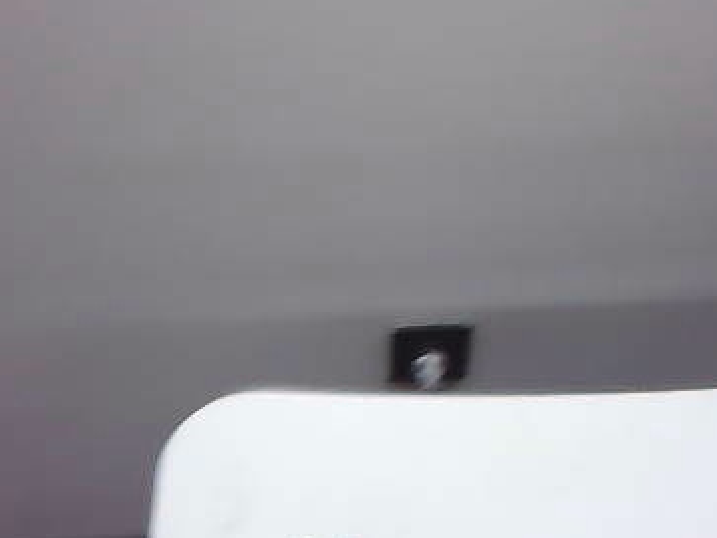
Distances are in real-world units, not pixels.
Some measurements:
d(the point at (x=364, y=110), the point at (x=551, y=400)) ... 0.366 metres
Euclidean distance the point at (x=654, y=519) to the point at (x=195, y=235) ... 0.549 metres
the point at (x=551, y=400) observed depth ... 0.530 metres
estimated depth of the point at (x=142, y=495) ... 1.157 metres
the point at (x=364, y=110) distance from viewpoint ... 0.802 metres
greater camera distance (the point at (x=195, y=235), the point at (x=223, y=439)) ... the point at (x=195, y=235)
